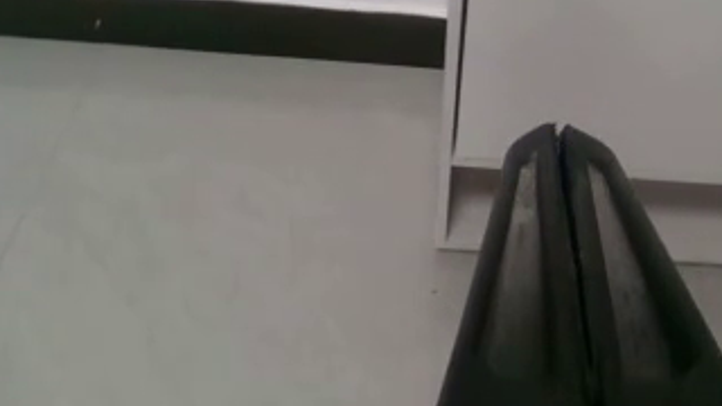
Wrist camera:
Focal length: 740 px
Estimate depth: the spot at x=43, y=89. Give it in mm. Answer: 898 mm, roughly.
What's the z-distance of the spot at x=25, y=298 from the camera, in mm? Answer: The depth is 754 mm.
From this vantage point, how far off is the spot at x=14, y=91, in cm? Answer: That's 89.8 cm.
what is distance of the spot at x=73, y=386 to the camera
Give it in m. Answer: Approximately 0.696 m.
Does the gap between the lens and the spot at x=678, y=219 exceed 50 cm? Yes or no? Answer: Yes.
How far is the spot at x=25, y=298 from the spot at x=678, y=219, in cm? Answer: The distance is about 65.6 cm.
